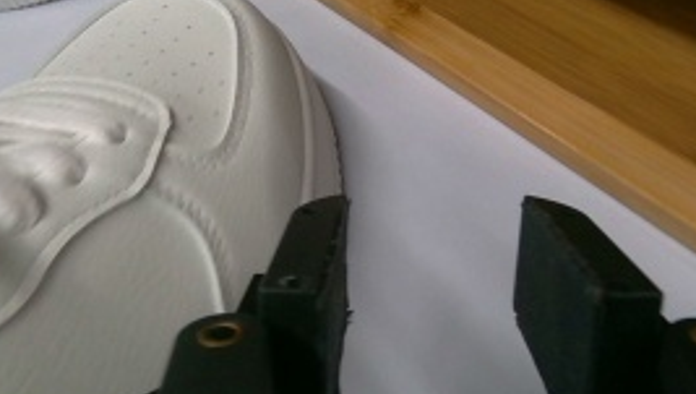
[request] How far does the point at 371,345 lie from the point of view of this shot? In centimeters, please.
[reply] Its depth is about 16.7 cm.
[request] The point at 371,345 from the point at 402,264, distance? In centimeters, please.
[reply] Best guess: 2.8 cm.
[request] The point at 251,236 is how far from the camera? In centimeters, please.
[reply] Approximately 13.9 cm.
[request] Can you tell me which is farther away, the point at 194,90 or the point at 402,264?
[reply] The point at 402,264.
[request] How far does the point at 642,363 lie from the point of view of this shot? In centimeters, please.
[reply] Somewhere near 7.1 cm.
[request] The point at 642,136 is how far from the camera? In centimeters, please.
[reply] It's roughly 17.8 cm from the lens.
